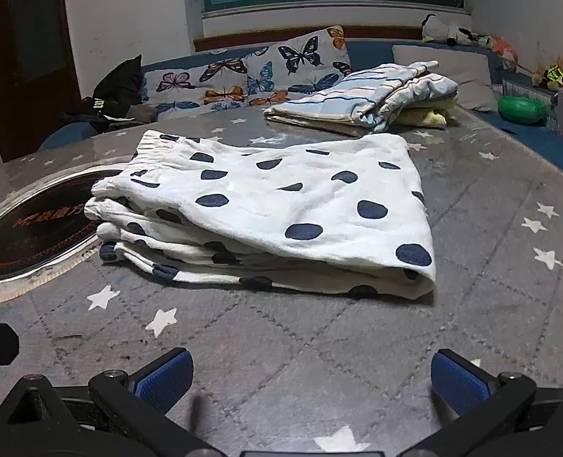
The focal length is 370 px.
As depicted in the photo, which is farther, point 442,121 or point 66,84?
point 66,84

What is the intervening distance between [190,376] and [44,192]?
1.517ft

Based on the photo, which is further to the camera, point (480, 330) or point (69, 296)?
point (69, 296)

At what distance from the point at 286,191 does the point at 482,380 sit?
0.592 feet

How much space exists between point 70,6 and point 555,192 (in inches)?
104.03

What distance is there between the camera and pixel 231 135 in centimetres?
51.6

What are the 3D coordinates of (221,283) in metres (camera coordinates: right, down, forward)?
(-0.039, 0.035, 0.232)

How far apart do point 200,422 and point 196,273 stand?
0.349 feet

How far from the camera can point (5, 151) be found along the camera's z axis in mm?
2252

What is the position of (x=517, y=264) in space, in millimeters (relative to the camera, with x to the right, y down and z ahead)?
(162, 22, 216)

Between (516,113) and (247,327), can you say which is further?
(516,113)

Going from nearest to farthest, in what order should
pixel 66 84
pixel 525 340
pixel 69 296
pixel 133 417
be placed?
pixel 133 417 < pixel 525 340 < pixel 69 296 < pixel 66 84

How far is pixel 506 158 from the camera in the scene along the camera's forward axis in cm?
37.9

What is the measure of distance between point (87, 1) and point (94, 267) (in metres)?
2.400

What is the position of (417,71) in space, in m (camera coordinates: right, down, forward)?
(0.188, -0.229, 0.469)

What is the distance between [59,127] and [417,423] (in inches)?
79.44

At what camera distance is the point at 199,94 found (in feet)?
6.260

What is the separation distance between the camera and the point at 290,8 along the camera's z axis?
7.702ft

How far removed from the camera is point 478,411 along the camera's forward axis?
6.4cm

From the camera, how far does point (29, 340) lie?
201 millimetres

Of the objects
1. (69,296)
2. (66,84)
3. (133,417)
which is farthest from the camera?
(66,84)

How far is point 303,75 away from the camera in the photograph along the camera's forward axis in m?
1.887

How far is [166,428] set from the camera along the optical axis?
0.064 metres
